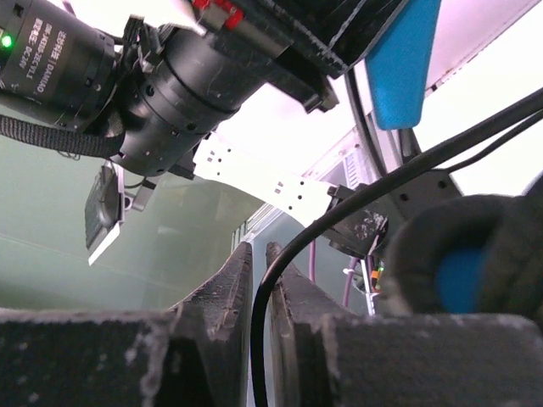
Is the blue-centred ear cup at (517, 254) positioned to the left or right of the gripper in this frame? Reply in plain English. Aligning the TCP with the blue-centred ear cup at (517, 254) requires a shift to the right.
